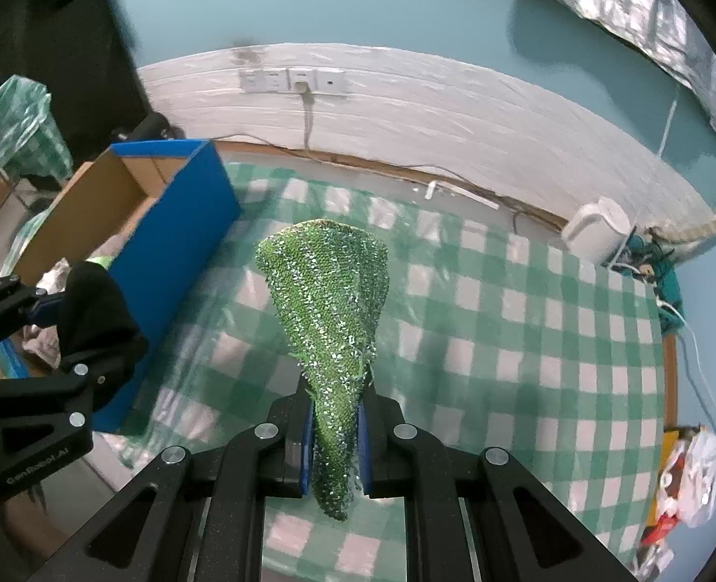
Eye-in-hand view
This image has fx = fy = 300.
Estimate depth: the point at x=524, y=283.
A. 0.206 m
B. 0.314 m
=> B
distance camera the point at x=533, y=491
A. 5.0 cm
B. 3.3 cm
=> A
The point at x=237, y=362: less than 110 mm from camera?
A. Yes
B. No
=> B
